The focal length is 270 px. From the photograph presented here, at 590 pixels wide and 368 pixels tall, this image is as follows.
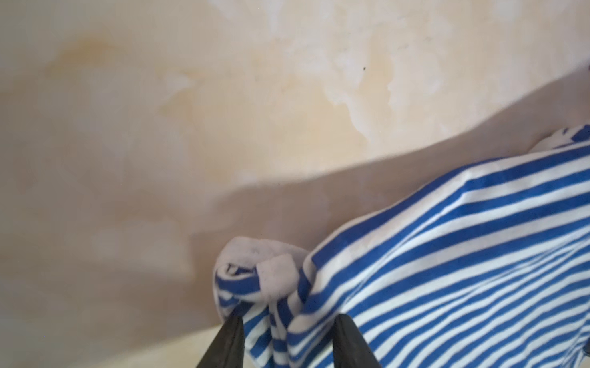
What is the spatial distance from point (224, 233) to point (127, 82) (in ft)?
0.174

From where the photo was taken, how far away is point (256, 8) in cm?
8.2

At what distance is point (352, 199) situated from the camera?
11.2 cm

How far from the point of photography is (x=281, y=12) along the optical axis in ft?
0.280

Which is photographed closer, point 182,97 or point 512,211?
point 182,97

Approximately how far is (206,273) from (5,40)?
0.081 meters

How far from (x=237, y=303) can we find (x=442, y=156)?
0.345 feet

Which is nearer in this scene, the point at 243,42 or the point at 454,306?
the point at 243,42

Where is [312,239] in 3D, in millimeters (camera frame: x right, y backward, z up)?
(7, -109, -21)

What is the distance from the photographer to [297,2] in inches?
3.40

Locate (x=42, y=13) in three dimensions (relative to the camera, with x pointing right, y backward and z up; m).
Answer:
(-0.063, -0.065, 0.040)

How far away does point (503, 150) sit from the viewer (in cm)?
13.9

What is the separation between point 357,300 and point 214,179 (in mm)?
68

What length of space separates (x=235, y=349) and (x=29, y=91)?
3.44 inches

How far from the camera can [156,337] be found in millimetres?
95

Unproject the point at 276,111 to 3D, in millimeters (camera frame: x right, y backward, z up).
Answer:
(-6, -92, 23)

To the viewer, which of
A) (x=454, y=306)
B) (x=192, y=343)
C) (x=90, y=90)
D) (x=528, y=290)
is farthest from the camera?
(x=528, y=290)

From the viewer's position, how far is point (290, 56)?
9.0 centimetres

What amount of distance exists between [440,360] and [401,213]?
89 millimetres

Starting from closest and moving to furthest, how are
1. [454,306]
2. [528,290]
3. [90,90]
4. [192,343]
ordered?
1. [90,90]
2. [192,343]
3. [454,306]
4. [528,290]

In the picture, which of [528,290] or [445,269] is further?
[528,290]

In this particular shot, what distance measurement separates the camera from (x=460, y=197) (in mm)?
109

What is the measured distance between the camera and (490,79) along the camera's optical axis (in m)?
0.124
